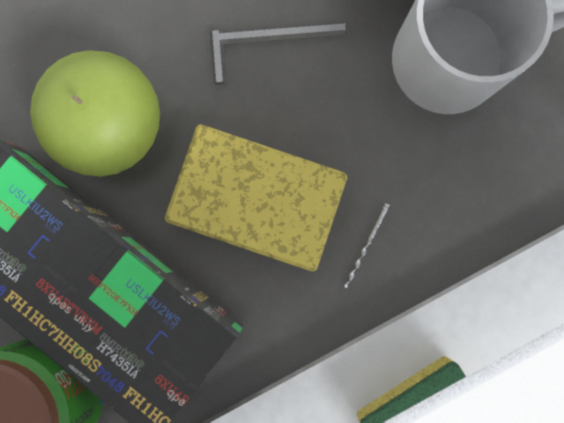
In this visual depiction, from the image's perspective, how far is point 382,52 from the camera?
439 millimetres

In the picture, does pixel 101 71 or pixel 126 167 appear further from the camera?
pixel 126 167

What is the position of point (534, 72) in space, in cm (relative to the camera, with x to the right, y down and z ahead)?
(15.9, -8.8, 43.8)

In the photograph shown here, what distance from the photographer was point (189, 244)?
0.432 m

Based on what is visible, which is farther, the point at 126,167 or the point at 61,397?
the point at 126,167

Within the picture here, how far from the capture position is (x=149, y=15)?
0.441 metres

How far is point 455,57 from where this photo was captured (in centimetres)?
43.5

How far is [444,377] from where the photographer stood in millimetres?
385

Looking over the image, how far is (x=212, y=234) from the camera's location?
0.401 m

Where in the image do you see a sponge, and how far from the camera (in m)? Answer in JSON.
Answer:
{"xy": [256, 197], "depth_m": 0.402}

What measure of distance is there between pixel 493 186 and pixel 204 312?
0.648 ft

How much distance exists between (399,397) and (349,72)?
199 mm

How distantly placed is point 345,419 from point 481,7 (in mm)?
261

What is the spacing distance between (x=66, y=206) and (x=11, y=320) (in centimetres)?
6.6

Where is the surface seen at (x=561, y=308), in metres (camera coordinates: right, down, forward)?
(0.167, 0.058, 0.414)

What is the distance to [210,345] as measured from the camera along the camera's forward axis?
0.365 metres

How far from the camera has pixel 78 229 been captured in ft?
1.209

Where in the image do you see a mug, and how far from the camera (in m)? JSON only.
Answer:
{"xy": [473, 47], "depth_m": 0.435}

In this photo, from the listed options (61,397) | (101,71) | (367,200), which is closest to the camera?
(61,397)

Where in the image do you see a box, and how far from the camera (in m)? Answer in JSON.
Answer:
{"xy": [71, 280], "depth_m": 0.367}
